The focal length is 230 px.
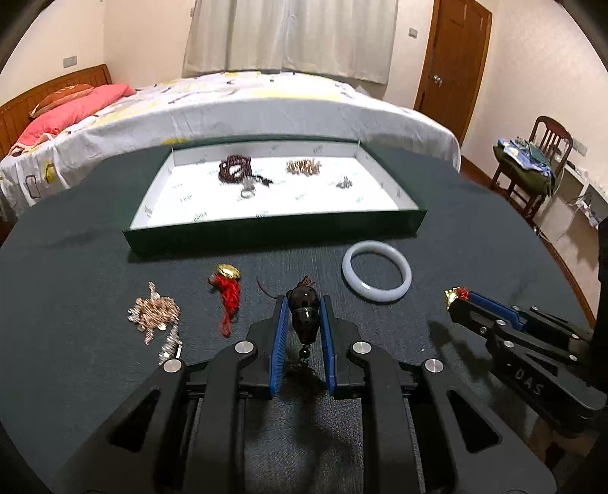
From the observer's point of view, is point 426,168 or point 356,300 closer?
point 356,300

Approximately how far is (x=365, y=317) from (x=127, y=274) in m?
0.222

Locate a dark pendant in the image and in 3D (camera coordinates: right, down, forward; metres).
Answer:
[302, 315], at (-0.001, 0.036, 0.115)

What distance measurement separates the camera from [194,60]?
1225mm

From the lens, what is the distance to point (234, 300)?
16.7cm

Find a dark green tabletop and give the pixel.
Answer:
(76, 266)

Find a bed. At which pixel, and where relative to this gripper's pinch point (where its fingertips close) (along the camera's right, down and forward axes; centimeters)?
[243,103], offset (-14.3, -37.1, 33.8)

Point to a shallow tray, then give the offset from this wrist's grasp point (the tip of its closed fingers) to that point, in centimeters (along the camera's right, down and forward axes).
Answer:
[273, 225], offset (-2.7, -5.2, 7.7)

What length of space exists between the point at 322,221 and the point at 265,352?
0.154m

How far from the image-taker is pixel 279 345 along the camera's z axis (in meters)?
0.084

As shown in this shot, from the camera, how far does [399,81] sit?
1.575 meters

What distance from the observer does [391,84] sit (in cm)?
160.4

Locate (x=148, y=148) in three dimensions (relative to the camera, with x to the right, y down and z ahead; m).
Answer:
(-0.392, -0.244, 0.454)

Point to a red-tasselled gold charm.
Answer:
(228, 289)

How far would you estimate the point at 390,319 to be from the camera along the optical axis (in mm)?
179

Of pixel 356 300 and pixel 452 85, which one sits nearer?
pixel 356 300

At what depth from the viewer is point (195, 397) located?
0.060 meters

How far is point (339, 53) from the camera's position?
4.359 ft

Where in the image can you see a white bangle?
[377,270]

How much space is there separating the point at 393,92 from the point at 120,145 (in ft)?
6.850

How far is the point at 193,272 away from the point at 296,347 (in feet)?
0.366

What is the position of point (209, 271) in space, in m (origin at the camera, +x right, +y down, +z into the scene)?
(-0.084, 0.023, 0.195)
